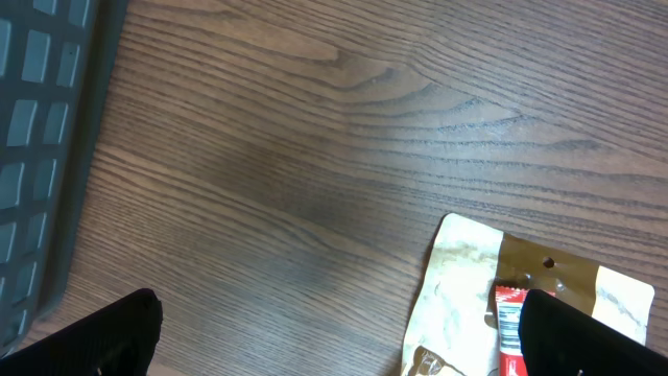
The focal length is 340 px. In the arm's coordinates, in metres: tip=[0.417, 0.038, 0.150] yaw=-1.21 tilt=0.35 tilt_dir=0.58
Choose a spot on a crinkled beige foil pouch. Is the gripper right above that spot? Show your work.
Crinkled beige foil pouch: pixel (481, 259)
Spot straight below the gripper: (351, 211)
Gap right in the picture ≈ 0.096 m
Gap up in the picture ≈ -0.033 m
Picture right, in the arm's axes = (cos(yaw), sin(yaw)) = (cos(-1.21), sin(-1.21)) = (0.353, -0.936)
Picture up, in the arm's axes = (-sin(yaw), cos(yaw)) = (0.936, 0.353)
Move = gap right × picture right + gap up × picture up = 0.096 × (0.353, -0.936) + (-0.033) × (0.936, 0.353) = (0.003, -0.102) m
Goal = tip + move = (0.417, 0.038) + (0.003, -0.102) = (0.420, -0.064) m
Distance to move = √(0.003² + (-0.102)²) = 0.102 m
Lined up (within 0.02 m)? 0.102 ≥ 0.02, so no
